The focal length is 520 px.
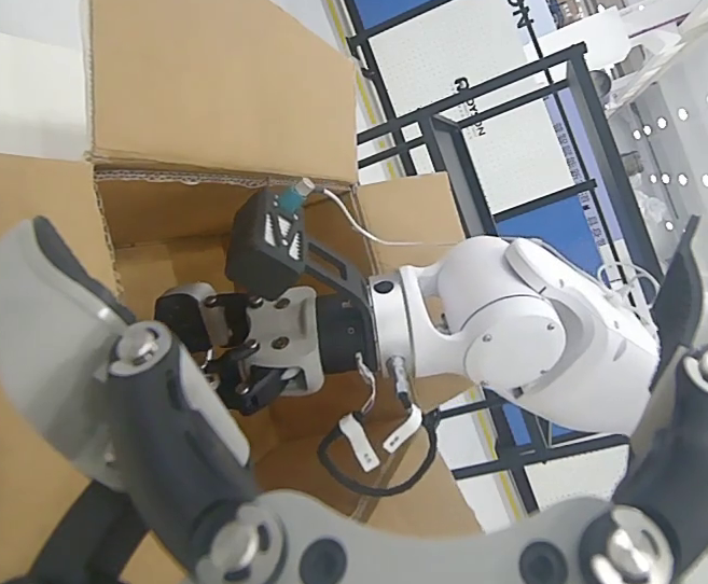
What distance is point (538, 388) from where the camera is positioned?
0.365 m

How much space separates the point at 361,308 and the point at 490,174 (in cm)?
287.9

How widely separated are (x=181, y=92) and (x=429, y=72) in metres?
3.018

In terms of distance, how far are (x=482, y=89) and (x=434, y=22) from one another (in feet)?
7.283

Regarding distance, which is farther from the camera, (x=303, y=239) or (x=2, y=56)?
(x=2, y=56)

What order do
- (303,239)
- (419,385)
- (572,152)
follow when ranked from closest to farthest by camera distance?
(303,239)
(419,385)
(572,152)

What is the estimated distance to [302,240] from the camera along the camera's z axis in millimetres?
299

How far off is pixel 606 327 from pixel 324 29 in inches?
114.89

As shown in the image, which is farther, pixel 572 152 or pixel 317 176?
pixel 572 152

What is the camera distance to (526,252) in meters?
0.349

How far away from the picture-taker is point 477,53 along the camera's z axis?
2.834m

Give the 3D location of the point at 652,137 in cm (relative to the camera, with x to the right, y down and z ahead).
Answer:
(346.9, -175.6, 539.0)

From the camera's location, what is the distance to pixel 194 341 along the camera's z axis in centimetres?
37.4

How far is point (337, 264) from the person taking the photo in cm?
33.2

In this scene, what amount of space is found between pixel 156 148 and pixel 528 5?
323.9 cm

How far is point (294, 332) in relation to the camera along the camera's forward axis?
13.71 inches

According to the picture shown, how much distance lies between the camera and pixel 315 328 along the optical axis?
346 millimetres

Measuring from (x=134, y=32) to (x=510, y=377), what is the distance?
0.959 ft

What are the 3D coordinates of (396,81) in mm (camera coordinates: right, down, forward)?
(243, -1290, 3039)

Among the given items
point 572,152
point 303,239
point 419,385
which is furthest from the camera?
point 572,152

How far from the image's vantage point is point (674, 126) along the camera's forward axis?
17.298ft

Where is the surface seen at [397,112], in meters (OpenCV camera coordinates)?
(0.251, -1.093, 3.059)
